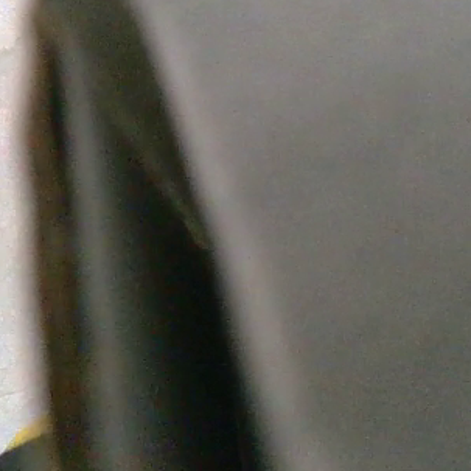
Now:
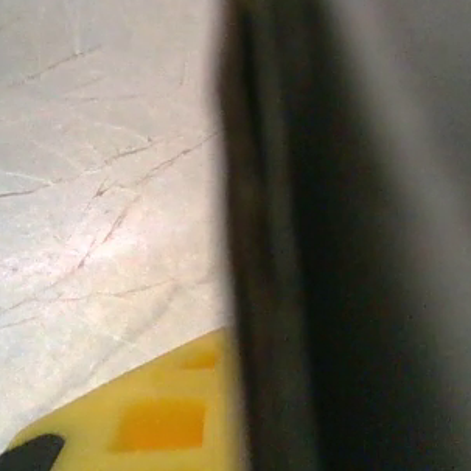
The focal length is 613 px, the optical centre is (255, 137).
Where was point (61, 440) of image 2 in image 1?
on the gripper
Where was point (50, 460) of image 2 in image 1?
on the gripper
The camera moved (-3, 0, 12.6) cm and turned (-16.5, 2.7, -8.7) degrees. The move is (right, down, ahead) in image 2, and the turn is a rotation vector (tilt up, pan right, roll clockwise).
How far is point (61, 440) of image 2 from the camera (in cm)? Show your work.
Match in image 1: it moves with the camera, so can't triangulate
Depth by eye ≈ 6.2 cm
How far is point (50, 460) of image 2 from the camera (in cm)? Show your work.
Match in image 1: it moves with the camera, so can't triangulate
Depth by eye ≈ 5.9 cm
